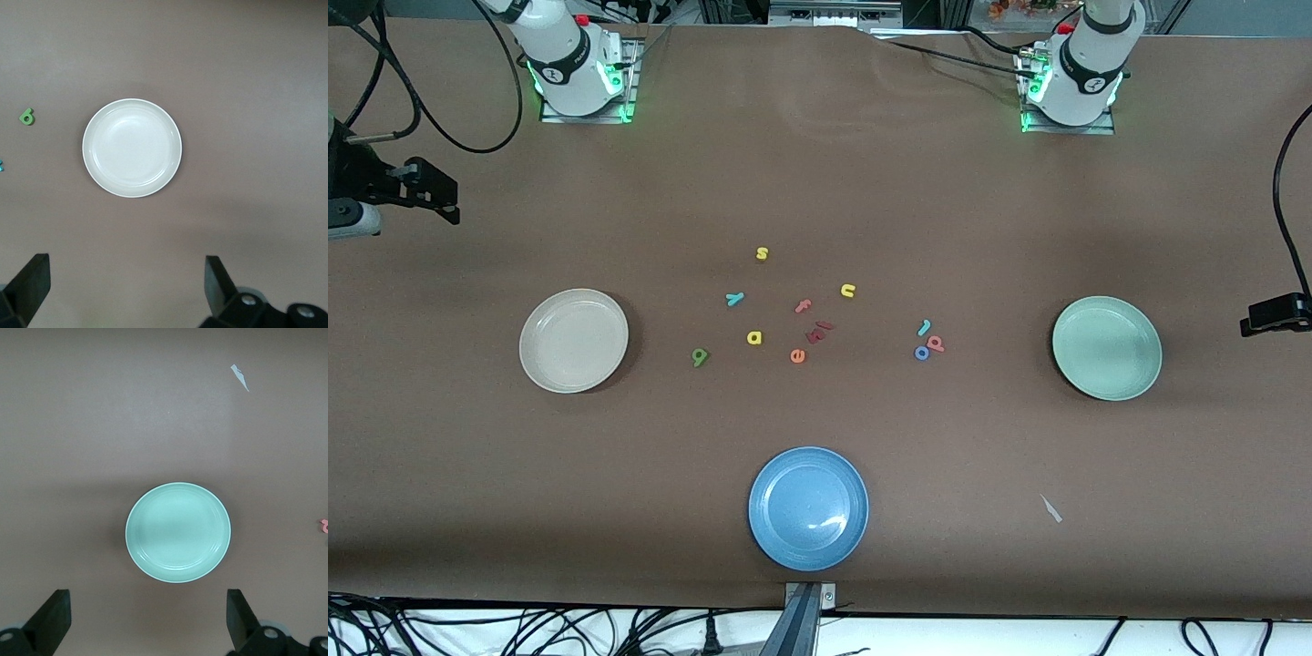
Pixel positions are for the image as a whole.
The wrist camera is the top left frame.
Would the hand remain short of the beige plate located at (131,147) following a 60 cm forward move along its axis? No.
